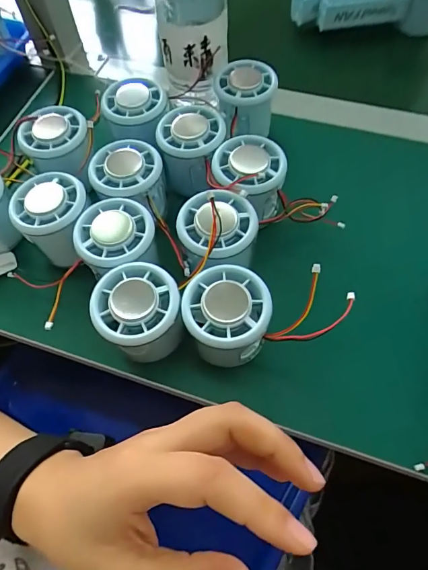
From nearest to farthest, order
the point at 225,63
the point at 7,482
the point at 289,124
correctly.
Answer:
the point at 7,482 < the point at 225,63 < the point at 289,124

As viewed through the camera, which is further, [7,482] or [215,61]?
[215,61]

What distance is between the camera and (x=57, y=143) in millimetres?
318

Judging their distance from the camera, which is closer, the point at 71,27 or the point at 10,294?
the point at 10,294

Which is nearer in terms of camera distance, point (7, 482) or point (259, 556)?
point (7, 482)

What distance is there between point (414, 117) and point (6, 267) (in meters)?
0.422

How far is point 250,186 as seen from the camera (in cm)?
28.9

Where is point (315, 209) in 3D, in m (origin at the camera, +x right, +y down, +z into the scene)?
(0.083, -0.062, 0.320)

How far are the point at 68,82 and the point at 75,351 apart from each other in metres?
0.339

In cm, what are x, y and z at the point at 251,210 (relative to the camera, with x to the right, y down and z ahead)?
(2.7, -5.3, 28.0)

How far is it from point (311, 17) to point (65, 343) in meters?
0.453

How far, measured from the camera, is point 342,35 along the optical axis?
1.492ft

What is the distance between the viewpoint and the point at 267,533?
0.148 meters

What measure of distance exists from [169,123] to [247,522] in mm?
290

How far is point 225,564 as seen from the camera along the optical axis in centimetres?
17.1

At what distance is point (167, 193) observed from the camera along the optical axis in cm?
36.0

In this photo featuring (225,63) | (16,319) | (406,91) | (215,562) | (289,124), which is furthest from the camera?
(406,91)

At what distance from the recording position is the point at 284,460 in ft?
0.578

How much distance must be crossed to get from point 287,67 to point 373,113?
128 millimetres

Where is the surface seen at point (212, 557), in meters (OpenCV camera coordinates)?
(0.000, 0.120, 0.172)

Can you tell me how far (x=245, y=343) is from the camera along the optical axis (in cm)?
24.1

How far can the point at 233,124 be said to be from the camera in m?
0.354

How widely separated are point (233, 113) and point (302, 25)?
0.204 metres
